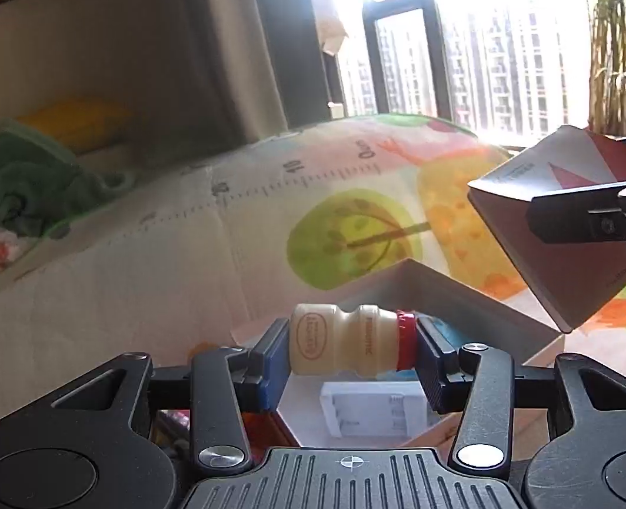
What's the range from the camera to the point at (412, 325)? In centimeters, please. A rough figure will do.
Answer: about 13 centimeters
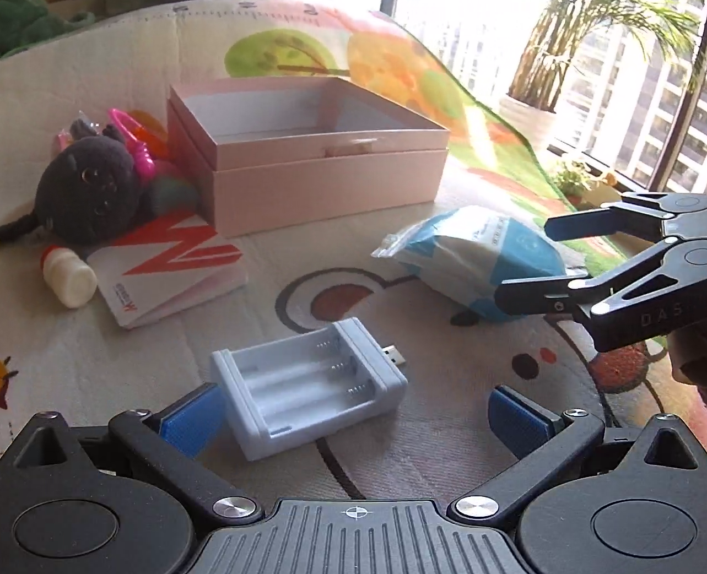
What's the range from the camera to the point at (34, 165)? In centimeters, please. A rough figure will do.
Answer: about 31 centimeters
